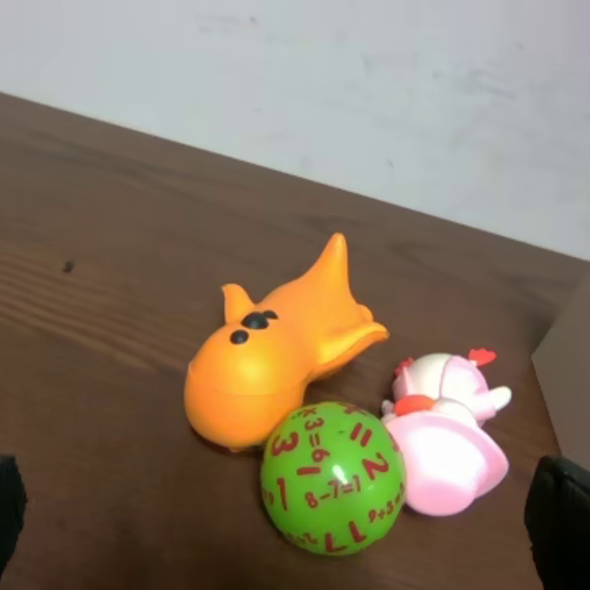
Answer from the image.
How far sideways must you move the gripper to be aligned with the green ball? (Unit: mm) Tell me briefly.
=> About 28mm to the right, I think.
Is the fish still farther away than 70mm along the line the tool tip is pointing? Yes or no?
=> Yes
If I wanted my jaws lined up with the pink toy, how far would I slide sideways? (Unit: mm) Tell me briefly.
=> Roughly 90mm to the right for the pink toy.
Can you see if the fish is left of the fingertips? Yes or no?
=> No
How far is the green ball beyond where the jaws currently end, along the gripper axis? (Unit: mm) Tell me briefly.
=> Around 93mm to go.
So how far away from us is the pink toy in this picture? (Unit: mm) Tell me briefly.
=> 249mm.
